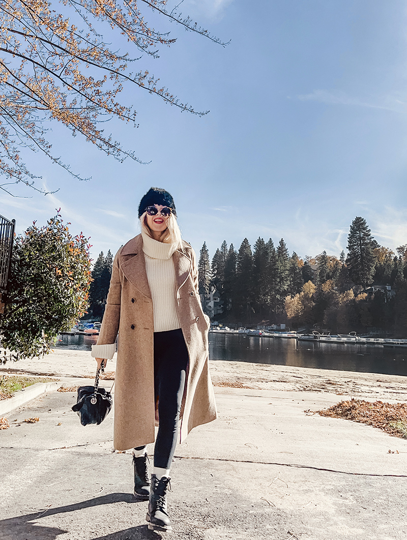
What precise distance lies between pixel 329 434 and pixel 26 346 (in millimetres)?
4675

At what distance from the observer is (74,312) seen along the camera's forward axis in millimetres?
6691

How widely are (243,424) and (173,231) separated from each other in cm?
301

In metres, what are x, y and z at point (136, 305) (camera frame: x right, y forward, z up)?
(-0.45, 2.69, -0.24)

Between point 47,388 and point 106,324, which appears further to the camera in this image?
point 47,388

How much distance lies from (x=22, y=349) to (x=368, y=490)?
5460 mm

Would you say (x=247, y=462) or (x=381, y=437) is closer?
(x=247, y=462)

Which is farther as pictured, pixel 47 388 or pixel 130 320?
pixel 47 388

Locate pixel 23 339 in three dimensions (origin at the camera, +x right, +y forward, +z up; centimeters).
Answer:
(-284, 634, -109)

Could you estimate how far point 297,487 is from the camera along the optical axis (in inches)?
110

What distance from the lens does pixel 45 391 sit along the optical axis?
22.8 feet

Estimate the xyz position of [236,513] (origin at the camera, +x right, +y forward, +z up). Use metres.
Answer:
(0.19, 2.37, -1.43)

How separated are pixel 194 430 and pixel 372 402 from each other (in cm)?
497

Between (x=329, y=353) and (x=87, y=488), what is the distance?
50.8m

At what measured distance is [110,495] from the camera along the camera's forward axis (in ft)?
8.57

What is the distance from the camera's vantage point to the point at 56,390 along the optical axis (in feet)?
23.7

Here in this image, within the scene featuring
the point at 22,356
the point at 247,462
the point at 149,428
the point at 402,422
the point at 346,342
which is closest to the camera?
the point at 149,428

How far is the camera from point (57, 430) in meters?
4.30

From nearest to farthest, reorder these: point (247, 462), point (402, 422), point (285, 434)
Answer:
point (247, 462), point (285, 434), point (402, 422)

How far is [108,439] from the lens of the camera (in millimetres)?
3967

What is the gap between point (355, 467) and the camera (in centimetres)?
327

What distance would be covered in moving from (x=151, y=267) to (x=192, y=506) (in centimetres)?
154

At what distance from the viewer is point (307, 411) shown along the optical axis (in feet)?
21.8
